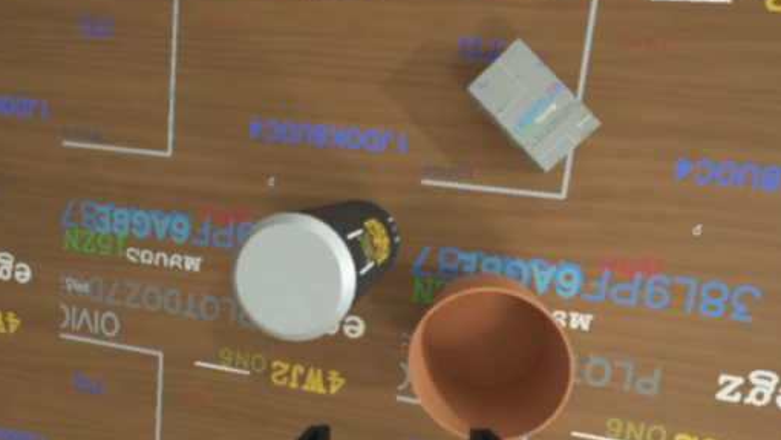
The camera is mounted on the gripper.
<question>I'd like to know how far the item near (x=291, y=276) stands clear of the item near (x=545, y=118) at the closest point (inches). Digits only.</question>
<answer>3.3</answer>
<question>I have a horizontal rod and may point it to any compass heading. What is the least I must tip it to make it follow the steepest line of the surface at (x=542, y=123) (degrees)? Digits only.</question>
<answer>0</answer>
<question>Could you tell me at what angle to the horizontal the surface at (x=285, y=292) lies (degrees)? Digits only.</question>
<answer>0</answer>
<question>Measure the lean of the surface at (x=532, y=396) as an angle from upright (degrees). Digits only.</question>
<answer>4</answer>
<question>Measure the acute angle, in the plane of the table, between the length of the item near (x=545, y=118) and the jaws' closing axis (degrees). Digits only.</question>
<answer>45</answer>
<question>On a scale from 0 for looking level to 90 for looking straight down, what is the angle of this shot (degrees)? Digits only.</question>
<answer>80</answer>
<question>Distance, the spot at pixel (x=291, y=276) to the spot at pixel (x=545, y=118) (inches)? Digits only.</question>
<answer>6.7</answer>
